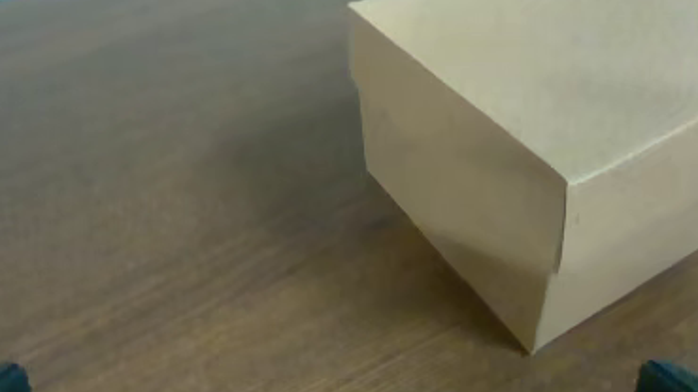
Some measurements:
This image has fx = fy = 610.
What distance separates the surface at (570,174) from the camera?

18.2cm

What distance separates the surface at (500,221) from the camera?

22.5cm

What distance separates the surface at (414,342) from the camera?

26.3cm

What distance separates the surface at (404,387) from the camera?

24.9cm

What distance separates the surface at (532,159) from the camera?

19.0cm

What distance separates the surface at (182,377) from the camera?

26.1cm

